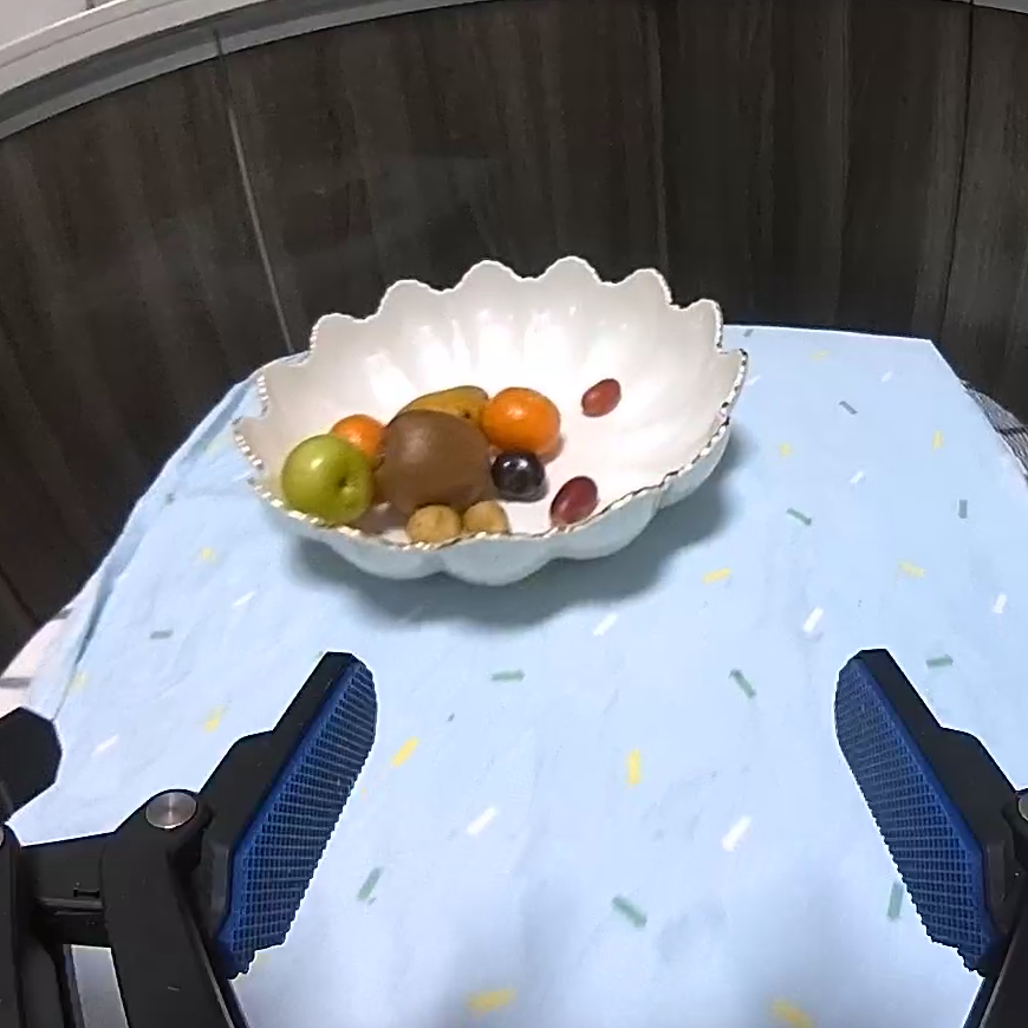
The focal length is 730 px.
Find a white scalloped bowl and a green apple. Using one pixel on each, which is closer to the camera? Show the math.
White scalloped bowl: at (476, 336), depth ~ 49.7 cm
Green apple: at (325, 474), depth ~ 33.6 cm
Comparison: 33.6 < 49.7
Closer: green apple
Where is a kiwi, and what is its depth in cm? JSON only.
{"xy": [431, 456], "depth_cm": 35.5}
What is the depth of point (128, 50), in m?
0.427
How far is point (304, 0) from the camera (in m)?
0.488
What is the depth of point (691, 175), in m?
0.731
